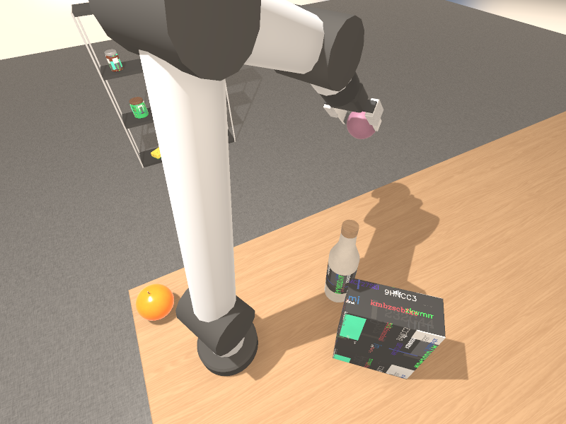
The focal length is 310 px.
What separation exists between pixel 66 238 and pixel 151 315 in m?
1.43

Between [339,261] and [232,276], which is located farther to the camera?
[339,261]

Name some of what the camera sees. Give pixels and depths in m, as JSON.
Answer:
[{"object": "ball", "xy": [359, 126], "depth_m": 0.639}, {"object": "box", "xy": [388, 328], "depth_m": 0.458}, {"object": "bottle", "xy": [342, 262], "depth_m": 0.586}]

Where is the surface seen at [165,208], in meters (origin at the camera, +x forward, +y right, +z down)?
(1.855, -0.703, -0.023)

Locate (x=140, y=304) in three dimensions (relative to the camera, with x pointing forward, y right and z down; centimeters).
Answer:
(63.5, -29.3, 19.0)

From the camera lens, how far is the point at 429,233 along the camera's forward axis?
2.681 feet

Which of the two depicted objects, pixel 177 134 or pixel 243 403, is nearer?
pixel 177 134

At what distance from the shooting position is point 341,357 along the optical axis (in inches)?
23.45

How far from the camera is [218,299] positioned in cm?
44.8

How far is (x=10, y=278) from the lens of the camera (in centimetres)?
155.4

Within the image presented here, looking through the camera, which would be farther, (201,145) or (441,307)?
(441,307)

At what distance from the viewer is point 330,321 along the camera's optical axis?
66.5 centimetres

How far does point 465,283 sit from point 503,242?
183 millimetres

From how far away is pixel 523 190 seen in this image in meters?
0.92

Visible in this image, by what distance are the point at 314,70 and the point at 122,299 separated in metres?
1.45

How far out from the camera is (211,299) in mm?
444

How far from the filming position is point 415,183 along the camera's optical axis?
951 millimetres

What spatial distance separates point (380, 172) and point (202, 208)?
6.059 feet
